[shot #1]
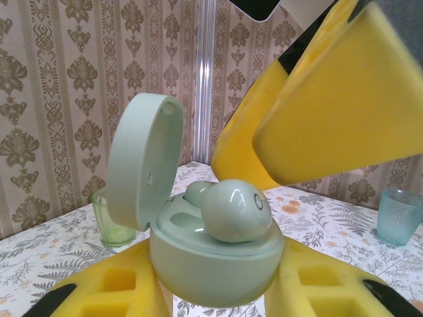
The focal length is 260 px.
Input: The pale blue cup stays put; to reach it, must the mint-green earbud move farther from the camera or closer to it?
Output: farther
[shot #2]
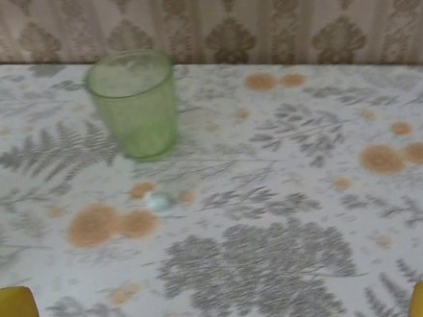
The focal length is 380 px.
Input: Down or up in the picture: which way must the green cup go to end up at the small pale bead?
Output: down
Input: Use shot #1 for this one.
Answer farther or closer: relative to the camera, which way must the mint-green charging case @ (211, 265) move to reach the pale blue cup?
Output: farther
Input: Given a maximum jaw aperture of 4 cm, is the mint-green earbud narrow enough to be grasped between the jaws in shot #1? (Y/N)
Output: Y
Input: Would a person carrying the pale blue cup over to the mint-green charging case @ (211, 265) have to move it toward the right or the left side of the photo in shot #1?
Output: left
